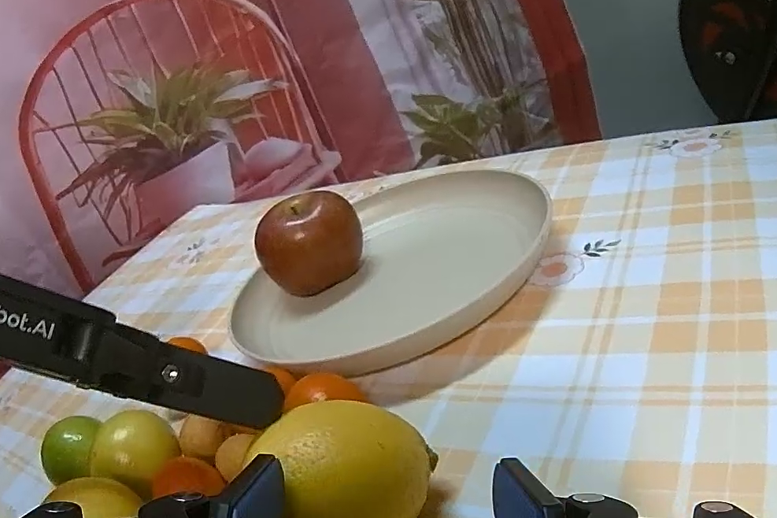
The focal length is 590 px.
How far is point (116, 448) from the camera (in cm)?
24.4
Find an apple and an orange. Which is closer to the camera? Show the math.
Apple: pixel (308, 242), depth ~ 33.9 cm
Orange: pixel (181, 473), depth ~ 22.7 cm
Comparison: 22.7 < 33.9
Closer: orange
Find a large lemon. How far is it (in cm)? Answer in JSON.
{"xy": [357, 466], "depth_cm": 14.2}
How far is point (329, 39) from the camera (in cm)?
77.4
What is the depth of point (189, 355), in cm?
15.8
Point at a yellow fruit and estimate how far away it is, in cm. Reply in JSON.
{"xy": [102, 498], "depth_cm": 20.0}
